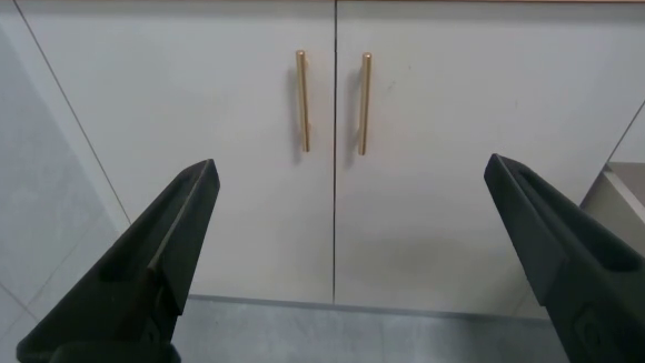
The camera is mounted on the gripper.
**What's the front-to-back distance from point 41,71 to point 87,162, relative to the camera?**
0.099 metres

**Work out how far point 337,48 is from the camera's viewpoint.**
0.442 metres

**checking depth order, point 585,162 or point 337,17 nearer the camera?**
point 337,17

